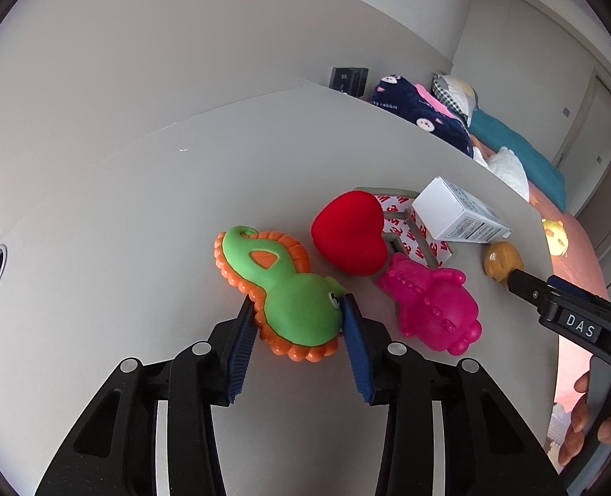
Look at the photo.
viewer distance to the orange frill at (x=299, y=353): 0.096 metres
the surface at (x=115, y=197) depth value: 0.159 metres
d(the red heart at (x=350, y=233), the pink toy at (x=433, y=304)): 0.057 metres
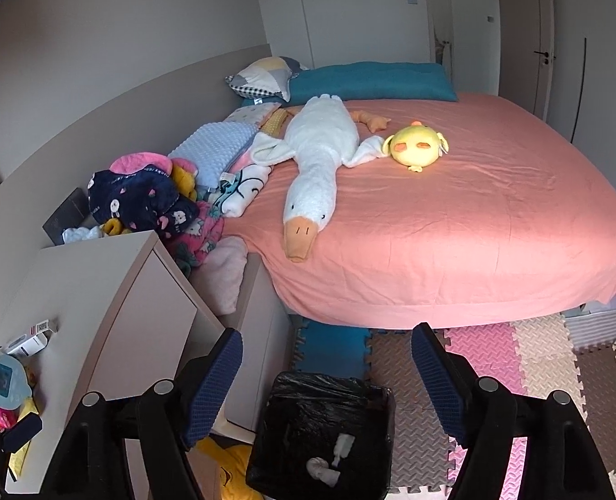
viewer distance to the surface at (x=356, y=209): 0.758 metres
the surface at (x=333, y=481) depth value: 0.580 metres
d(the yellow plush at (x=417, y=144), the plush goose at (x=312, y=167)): 0.368 metres
